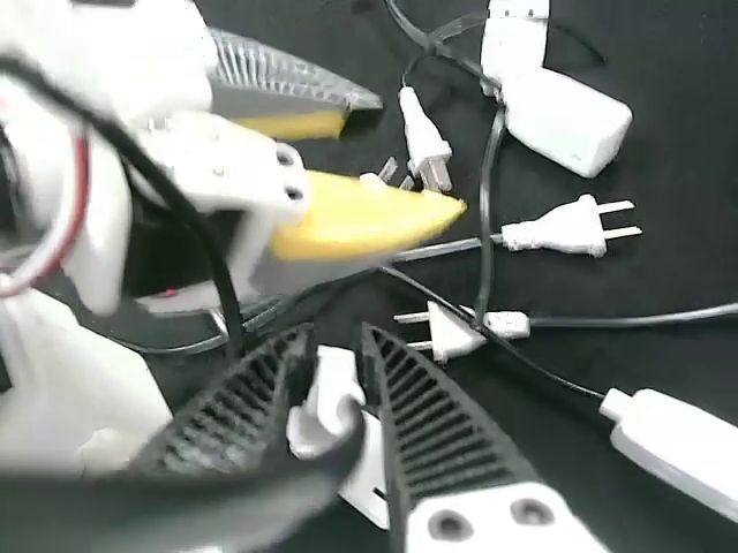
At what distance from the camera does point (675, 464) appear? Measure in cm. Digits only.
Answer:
16.7
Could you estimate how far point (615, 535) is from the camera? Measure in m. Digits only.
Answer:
0.182
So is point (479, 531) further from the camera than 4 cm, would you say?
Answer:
Yes
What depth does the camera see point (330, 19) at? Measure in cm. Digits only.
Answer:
32.7
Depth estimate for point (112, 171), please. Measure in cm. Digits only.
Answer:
10.8
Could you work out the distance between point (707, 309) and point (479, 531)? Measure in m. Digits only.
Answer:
0.179
